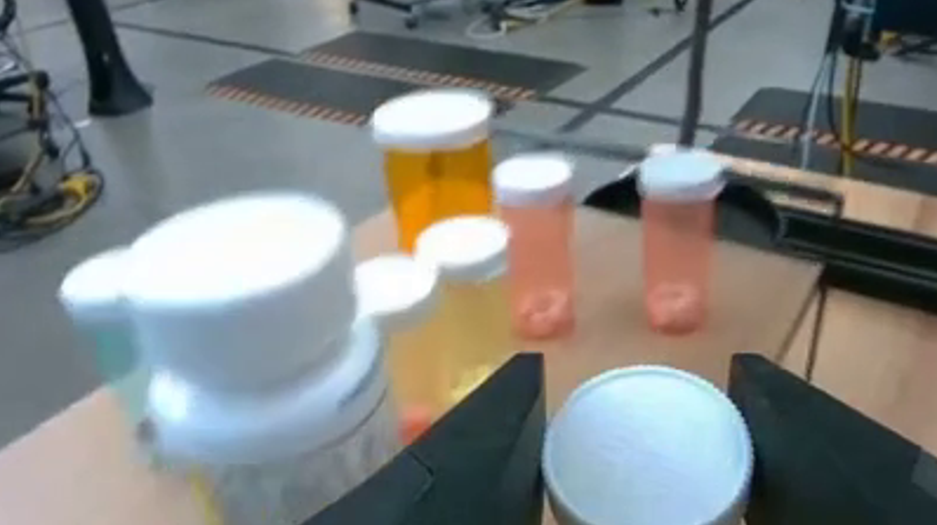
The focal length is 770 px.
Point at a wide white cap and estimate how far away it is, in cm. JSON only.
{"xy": [464, 243], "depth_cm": 21.5}
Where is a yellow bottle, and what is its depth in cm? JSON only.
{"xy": [429, 125], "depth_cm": 27.5}
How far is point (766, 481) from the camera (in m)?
0.09
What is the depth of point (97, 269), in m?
0.21
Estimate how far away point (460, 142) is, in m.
0.28
